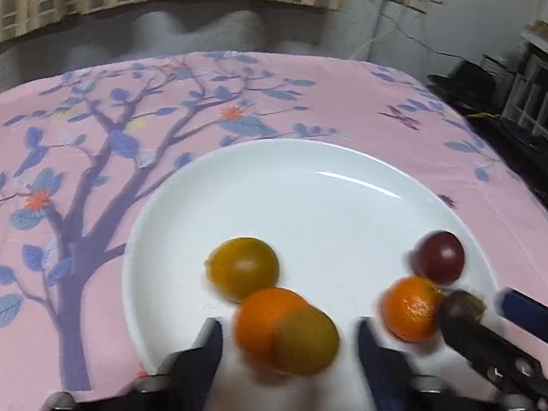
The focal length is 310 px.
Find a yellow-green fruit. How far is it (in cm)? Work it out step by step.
Position in the image: (306, 343)
Endpoints: (281, 366), (329, 318)
Size in the image = sqrt((329 - 281)**2 + (366 - 318)**2) = 68 px
Physical size ~ 2.9 cm
Distance from the camera = focal length * physical size / size in the image = 310 * 2.9 / 68 = 13.2 cm
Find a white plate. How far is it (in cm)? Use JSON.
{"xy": [342, 219], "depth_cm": 24.4}
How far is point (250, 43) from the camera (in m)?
0.82
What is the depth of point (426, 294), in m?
0.17
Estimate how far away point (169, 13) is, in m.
0.65
